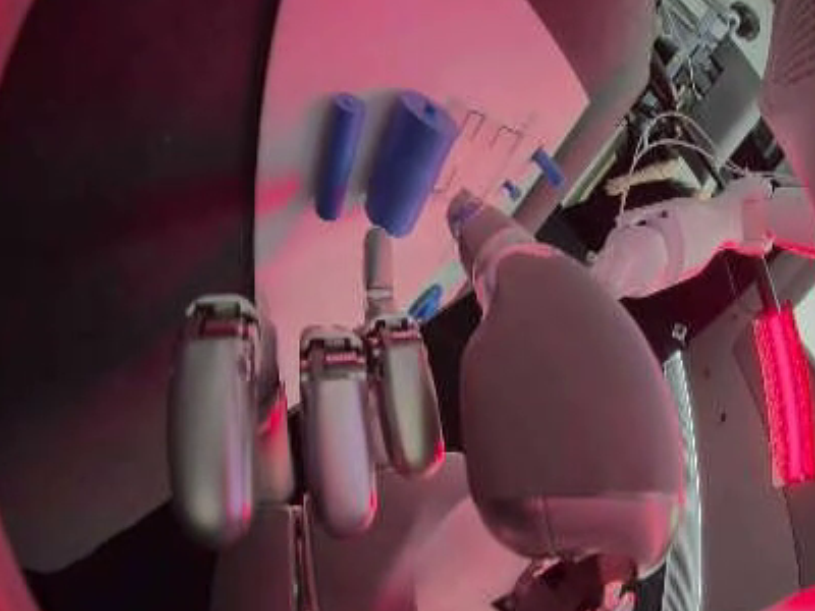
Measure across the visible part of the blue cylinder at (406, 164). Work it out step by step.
Real span ≈ 3.1 cm
Endpoints: (379, 152), (437, 178)
Span in pixels = √((437 - 379)² + (178 - 152)²) = 64 px
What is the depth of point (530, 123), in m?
0.244
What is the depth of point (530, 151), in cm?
29.2
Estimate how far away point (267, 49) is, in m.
0.069
